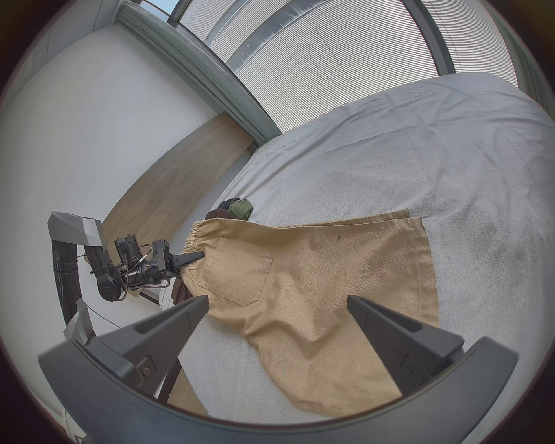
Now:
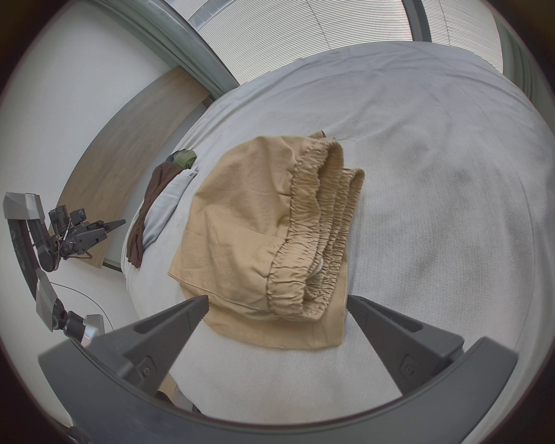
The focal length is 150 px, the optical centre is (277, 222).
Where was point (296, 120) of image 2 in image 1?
[369, 187]
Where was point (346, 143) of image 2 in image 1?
[429, 222]
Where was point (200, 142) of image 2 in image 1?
[254, 192]
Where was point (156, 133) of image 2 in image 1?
[205, 175]
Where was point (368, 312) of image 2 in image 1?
on the gripper
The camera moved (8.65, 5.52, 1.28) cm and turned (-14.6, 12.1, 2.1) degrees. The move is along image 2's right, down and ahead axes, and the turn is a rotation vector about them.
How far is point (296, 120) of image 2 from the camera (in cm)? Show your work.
In image 1: (369, 187)
Lens distortion: too large to triangulate
Estimated depth ≈ 26.1 cm
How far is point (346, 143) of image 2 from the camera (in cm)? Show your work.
In image 1: (429, 222)
Lens distortion: too large to triangulate
Estimated depth ≈ 17.7 cm
